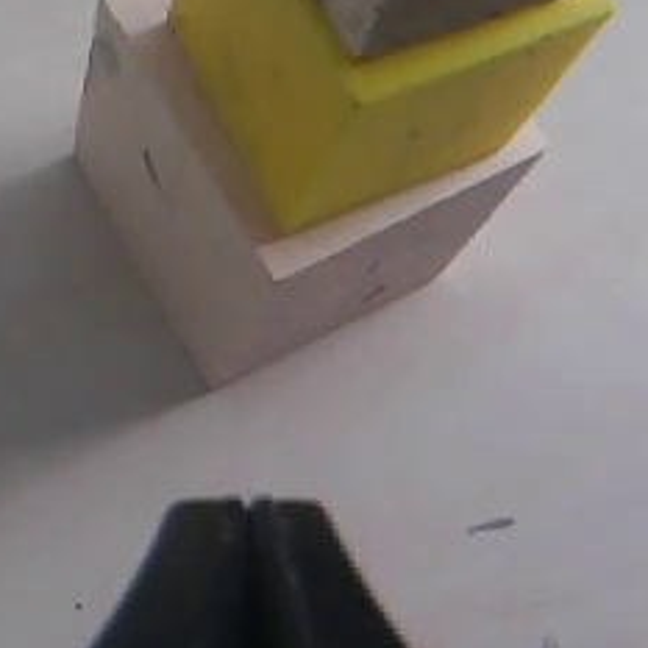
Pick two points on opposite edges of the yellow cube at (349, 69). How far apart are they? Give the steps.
Physical span ≈ 8.0 cm
Edges: (173, 10), (518, 127)
Span in the image = √((518 - 173)² + (127 - 10)²) = 364 px
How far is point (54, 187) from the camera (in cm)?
38.3
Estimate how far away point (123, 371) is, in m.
0.363
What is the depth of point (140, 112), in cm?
32.5
